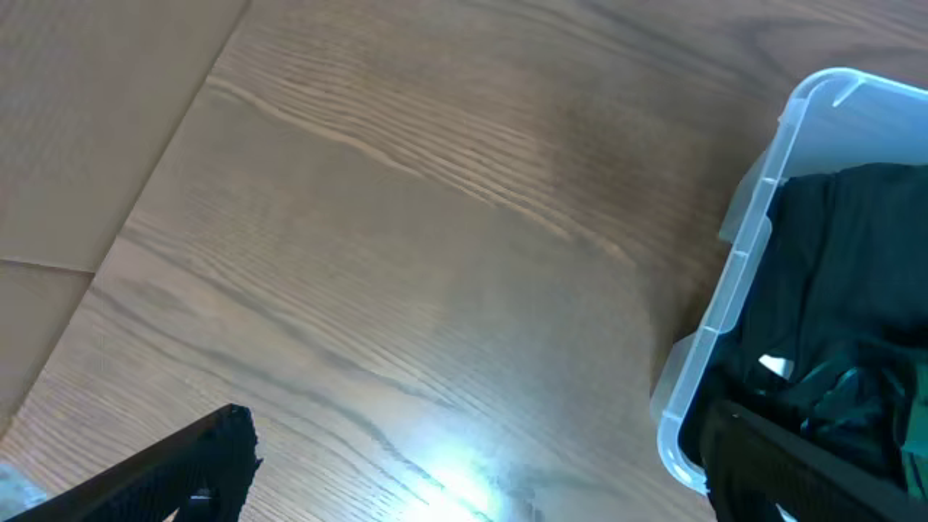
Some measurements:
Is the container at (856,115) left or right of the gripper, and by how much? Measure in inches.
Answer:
Should be 10.5 inches to the right.
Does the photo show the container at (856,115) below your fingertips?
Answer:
No.
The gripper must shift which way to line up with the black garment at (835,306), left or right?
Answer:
I'm going with right.
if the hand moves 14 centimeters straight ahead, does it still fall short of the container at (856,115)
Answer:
Yes.
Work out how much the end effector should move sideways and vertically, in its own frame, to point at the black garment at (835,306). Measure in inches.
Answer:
It's 9.3 inches to the right and 3.3 inches down in the gripper's frame.
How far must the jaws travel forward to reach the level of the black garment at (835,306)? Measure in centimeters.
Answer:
Estimated 18.5 centimeters.
